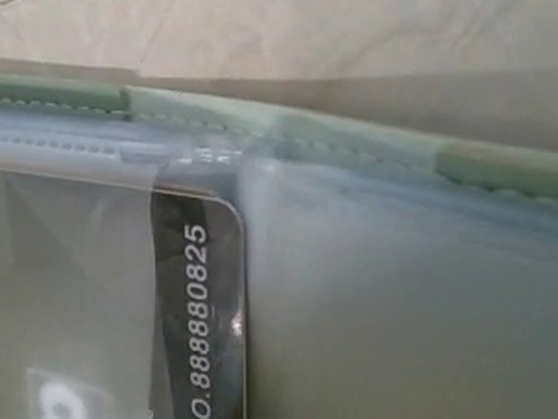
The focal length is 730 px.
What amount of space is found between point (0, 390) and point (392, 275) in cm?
6.6

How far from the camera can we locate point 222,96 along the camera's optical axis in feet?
0.28

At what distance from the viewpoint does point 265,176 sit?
0.262 feet

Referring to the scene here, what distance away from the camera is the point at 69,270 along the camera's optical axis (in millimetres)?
95

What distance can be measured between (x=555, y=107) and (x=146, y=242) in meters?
0.05

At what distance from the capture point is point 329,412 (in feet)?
0.27

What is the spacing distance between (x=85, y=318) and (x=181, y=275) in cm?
1.8

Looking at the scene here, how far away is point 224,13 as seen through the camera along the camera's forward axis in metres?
0.08

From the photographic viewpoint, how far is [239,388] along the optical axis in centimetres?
8.5

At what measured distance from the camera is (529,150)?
7.0 centimetres

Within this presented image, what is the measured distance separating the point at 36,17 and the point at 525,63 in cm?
6.5

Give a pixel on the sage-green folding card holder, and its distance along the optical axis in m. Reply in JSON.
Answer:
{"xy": [555, 187], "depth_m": 0.068}

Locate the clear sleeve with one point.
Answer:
(2, 227)

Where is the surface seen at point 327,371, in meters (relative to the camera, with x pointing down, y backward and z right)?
(0.018, -0.080, 0.005)

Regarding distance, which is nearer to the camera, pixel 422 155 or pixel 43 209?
pixel 422 155

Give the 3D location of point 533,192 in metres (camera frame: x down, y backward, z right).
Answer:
(-0.001, -0.069, 0.023)

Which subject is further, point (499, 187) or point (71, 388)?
point (71, 388)

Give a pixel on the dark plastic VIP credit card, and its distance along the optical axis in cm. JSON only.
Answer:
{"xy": [200, 347], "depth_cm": 8.7}

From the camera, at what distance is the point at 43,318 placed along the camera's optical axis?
9.9 centimetres

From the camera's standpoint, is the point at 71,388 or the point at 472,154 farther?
the point at 71,388
